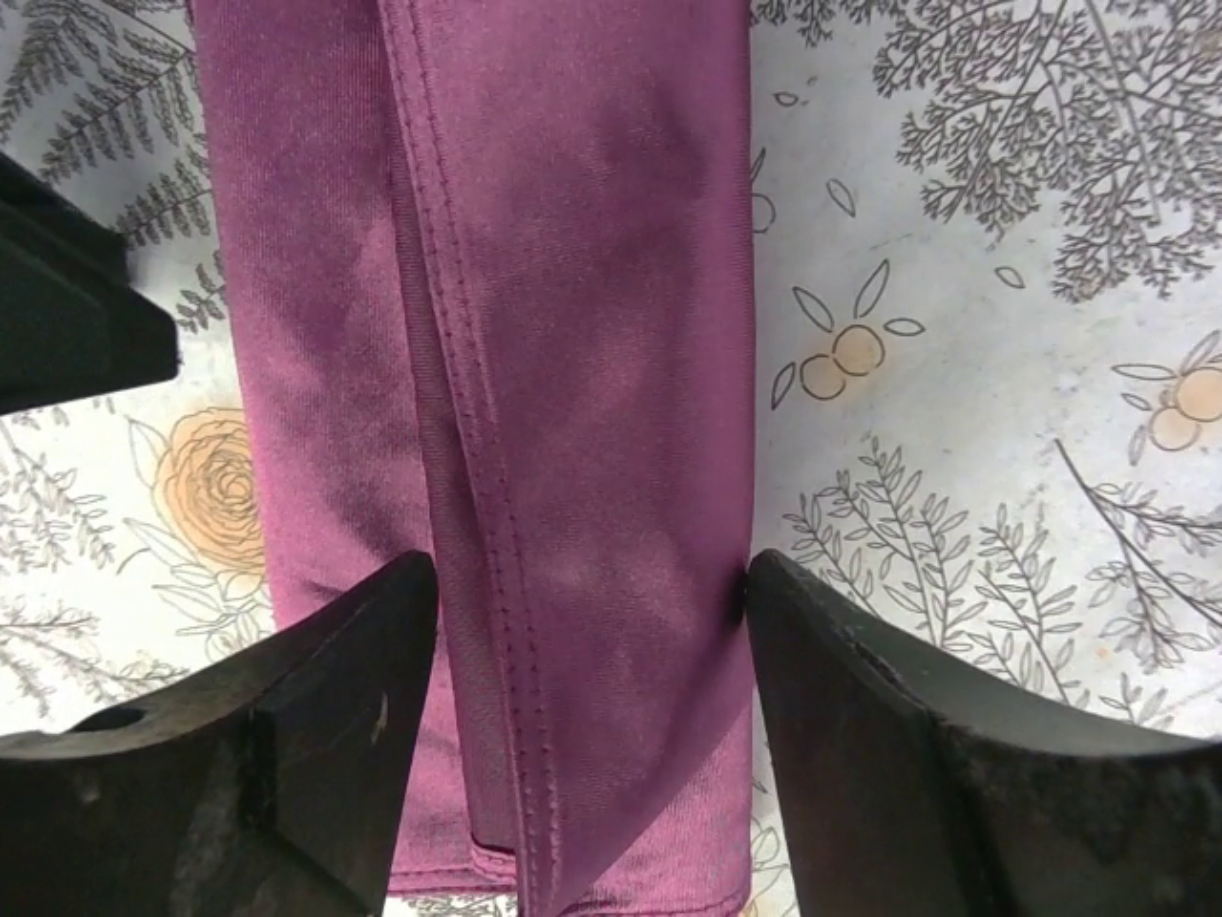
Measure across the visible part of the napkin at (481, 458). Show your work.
True size ≈ 9.8 cm
Opposite edges: (252, 458), (751, 458)
Apparent size = 751 - 252 = 499 px
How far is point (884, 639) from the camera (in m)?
0.099
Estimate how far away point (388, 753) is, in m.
0.116
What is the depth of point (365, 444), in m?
0.160
